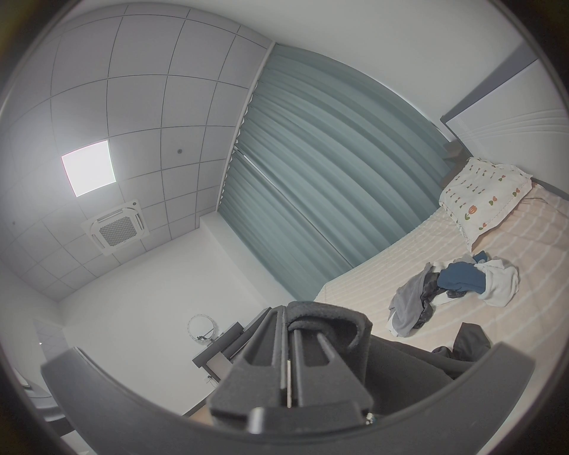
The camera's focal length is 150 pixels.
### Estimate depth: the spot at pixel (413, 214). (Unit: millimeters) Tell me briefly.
The distance between the lens and the spot at pixel (413, 214) is 1220 mm.

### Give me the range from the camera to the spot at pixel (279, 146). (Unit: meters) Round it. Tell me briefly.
In this image, the depth of the spot at pixel (279, 146) is roughly 1.84 m.

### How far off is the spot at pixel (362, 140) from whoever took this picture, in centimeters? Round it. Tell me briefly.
Along the camera's viewing axis, the spot at pixel (362, 140) is 127 cm out.

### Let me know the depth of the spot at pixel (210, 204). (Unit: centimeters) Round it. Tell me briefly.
From the lens, the spot at pixel (210, 204) is about 311 cm away.

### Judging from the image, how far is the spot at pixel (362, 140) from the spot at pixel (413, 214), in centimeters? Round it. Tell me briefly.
The spot at pixel (362, 140) and the spot at pixel (413, 214) are 87 cm apart.

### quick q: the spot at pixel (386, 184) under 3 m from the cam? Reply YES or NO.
YES

